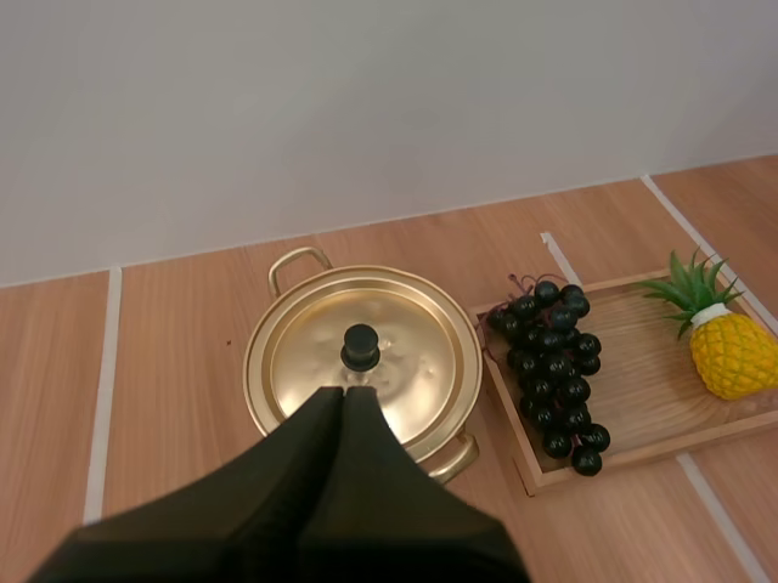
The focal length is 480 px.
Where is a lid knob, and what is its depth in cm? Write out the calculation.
Pixel: (359, 345)
Endpoints: (360, 324), (360, 372)
Size in the image = 372 - 324 = 48 px
Actual size ~ 3.4 cm
Distance = focal length * actual size / size in the image = 480 * 3.4 / 48 = 34.0 cm
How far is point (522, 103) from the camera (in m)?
0.446
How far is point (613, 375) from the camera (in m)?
0.407
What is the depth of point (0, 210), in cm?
39.2
